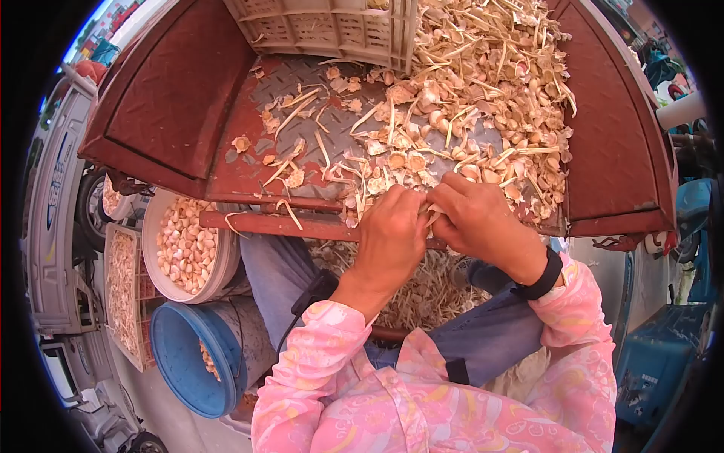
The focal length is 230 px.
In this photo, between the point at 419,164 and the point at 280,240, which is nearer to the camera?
the point at 419,164

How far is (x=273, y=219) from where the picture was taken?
11.73 inches

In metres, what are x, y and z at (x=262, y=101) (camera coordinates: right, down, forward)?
(-0.189, -0.226, 0.319)

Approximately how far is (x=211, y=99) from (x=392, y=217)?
1.106 feet

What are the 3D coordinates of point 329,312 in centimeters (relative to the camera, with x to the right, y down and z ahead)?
(-4.4, 8.2, 22.5)

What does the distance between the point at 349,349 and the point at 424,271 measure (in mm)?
428

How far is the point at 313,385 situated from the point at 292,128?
0.352 metres

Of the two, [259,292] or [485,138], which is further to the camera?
[259,292]

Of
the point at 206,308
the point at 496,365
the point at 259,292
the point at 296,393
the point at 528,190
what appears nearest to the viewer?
the point at 296,393

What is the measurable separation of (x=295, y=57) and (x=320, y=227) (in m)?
0.337

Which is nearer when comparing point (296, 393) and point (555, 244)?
point (296, 393)

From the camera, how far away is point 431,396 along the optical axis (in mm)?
221

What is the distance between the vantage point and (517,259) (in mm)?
198

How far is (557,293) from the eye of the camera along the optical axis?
0.184 m

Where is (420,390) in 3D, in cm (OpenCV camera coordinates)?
(5.8, 19.3, 23.3)

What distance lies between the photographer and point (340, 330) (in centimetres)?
21.7

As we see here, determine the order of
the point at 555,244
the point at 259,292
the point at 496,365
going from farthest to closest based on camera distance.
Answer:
the point at 555,244, the point at 259,292, the point at 496,365

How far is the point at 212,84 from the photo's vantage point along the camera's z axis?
242 millimetres

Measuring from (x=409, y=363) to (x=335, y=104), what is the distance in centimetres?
42.2

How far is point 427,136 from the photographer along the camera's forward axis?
1.064ft

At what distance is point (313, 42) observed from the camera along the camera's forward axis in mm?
265

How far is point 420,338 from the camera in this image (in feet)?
1.244

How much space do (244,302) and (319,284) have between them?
1.575ft
